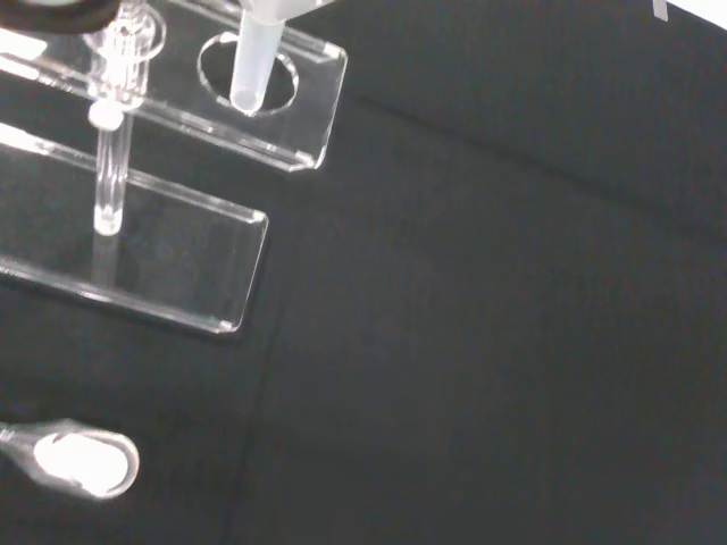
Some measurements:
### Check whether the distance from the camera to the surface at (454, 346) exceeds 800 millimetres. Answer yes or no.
no

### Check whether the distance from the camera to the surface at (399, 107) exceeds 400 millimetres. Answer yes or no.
yes

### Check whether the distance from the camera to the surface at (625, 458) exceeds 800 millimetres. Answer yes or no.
no

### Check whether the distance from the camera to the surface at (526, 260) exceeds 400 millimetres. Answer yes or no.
yes

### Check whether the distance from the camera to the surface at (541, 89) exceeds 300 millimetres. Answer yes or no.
yes

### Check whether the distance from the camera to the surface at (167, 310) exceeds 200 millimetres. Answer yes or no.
yes

